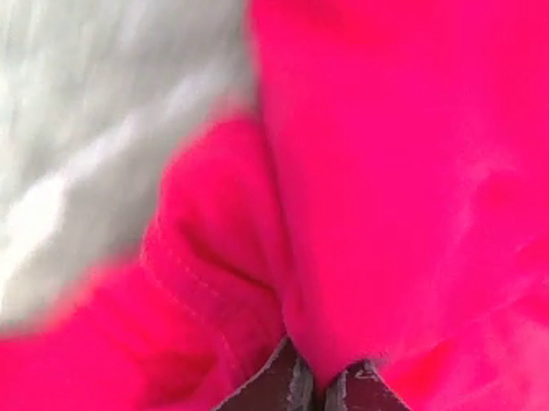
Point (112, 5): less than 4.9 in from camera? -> no
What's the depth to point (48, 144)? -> 8.7 in
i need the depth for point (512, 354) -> 11.5 in
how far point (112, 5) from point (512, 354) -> 8.8 in
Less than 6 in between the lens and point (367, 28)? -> no
